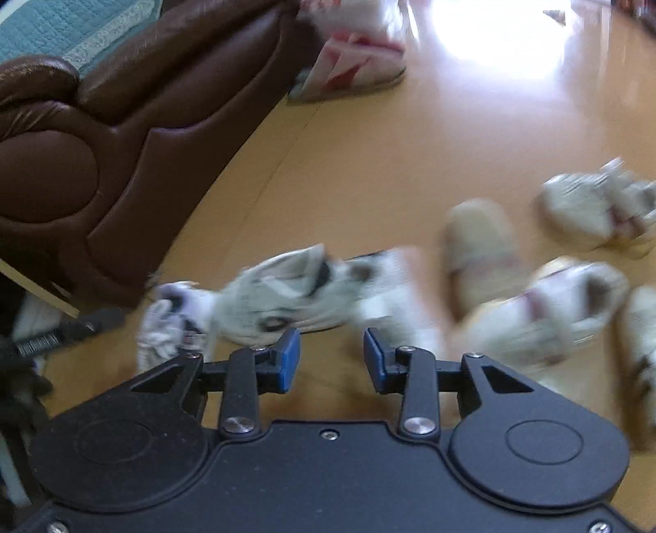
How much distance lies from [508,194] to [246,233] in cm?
34.8

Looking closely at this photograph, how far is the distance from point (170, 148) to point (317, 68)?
0.302 meters

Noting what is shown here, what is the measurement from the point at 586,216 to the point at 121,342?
66.2cm

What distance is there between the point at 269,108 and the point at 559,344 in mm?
651

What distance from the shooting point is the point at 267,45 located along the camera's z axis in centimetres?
51.6

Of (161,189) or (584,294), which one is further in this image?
(161,189)

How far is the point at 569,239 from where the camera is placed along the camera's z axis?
0.242m

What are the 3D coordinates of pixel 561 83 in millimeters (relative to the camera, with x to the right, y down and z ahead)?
(432, -344, 364)

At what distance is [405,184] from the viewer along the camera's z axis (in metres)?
0.363

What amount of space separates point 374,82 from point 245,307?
45.2cm

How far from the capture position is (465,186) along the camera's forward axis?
33.0 cm

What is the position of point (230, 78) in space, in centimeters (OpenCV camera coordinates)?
(-19.1, -35.7, 47.3)

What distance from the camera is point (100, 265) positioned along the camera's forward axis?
34.9cm

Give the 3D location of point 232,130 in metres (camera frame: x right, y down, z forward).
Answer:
(-0.188, -0.260, 0.516)

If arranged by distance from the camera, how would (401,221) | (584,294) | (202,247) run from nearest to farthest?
(584,294)
(401,221)
(202,247)

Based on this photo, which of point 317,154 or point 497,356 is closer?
point 497,356

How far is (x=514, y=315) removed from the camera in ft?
0.619

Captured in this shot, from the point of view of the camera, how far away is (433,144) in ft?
1.258

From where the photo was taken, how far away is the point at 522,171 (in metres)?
0.311

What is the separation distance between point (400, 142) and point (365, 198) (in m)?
0.115

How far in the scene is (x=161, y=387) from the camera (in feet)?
0.244

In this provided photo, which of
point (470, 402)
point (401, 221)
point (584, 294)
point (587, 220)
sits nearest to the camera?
point (470, 402)

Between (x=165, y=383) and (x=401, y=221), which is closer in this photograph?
(x=165, y=383)
